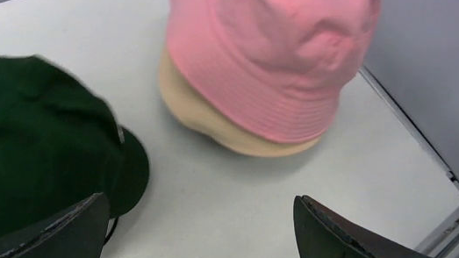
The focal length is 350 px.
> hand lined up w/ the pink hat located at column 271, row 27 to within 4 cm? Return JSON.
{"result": false}
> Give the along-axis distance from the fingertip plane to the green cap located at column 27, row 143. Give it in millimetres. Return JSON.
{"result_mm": 78}
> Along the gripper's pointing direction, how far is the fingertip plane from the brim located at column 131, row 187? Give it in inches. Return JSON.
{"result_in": 6}
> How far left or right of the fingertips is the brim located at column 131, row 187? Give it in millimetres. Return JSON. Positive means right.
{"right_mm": -95}
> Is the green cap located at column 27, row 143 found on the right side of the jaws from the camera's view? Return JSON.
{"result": false}
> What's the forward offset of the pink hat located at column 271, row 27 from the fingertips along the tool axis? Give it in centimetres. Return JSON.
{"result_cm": 22}
